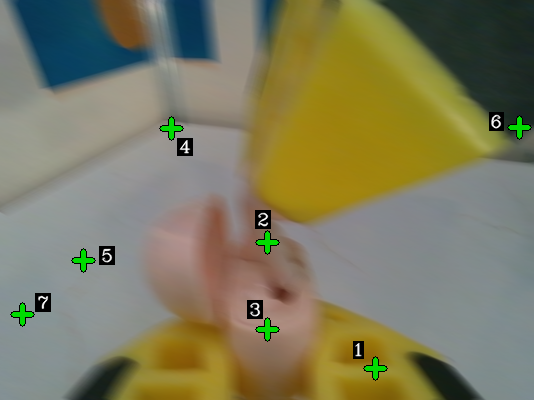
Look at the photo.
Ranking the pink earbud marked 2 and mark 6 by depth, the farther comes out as the pink earbud marked 2.
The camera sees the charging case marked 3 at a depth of 6.6cm.
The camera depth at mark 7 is 30.4cm.
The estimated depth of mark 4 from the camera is 71.4cm.
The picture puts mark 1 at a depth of 6.2cm.
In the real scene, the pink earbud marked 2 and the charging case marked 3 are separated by 1.8cm, point to point.
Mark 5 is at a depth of 36.5cm.
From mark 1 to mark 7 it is 35.6cm.
